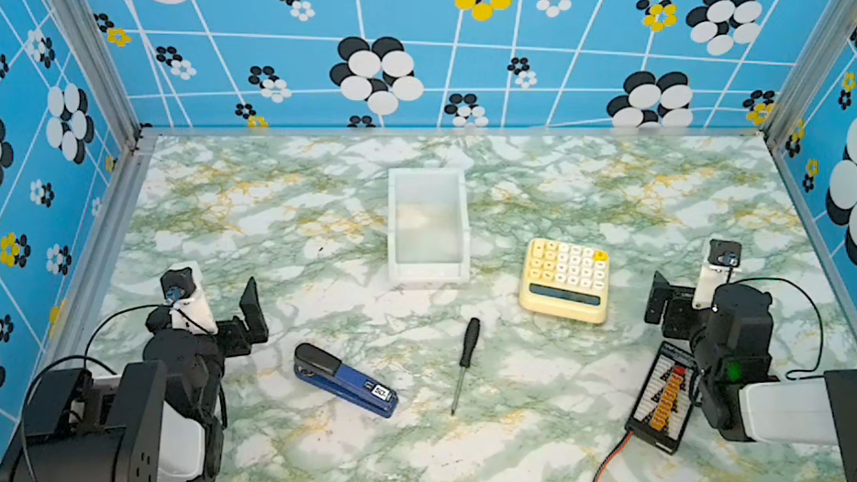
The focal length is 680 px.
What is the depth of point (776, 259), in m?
1.050
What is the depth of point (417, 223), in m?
1.096
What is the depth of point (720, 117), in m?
1.234
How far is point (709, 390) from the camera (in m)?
0.733
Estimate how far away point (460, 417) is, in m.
0.897
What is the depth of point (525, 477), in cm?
85.0
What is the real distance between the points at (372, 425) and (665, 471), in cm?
37.8
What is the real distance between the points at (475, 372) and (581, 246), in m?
0.267
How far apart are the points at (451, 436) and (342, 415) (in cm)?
14.7
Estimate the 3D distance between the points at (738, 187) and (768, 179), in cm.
6.1
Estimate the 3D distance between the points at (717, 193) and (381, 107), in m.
0.597
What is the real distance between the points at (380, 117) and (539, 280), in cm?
44.2
